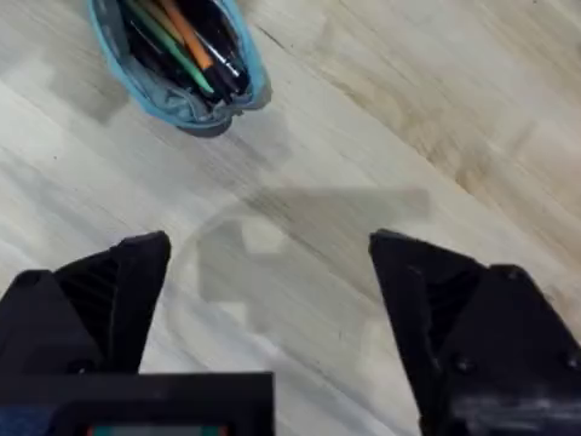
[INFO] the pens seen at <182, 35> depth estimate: 35 centimeters
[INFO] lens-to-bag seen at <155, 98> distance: 33 centimeters
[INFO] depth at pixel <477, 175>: 43 centimeters
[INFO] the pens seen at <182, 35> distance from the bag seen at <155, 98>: 7 centimeters
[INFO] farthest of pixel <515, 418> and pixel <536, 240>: pixel <536, 240>
